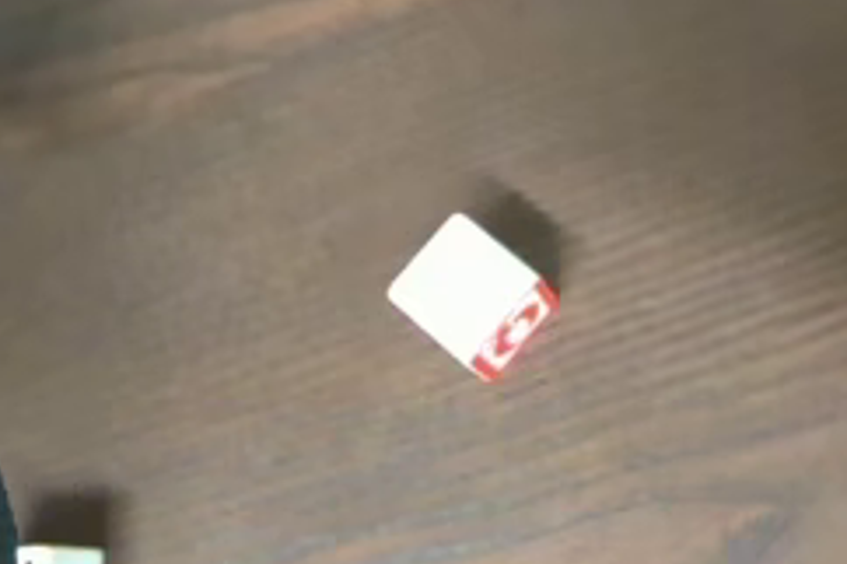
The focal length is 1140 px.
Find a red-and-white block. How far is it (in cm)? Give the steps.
Location: (470, 292)
Edge pixels: (421, 253), (526, 341)
Apparent size = √((526 - 421)² + (341 - 253)²) = 137 px
Actual size ≈ 3.7 cm
Depth = focal length × actual size / apparent size = 1140 × 3.7 / 137 = 30.8 cm
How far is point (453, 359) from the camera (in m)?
0.324
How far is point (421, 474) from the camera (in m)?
0.313
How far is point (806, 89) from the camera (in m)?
0.336
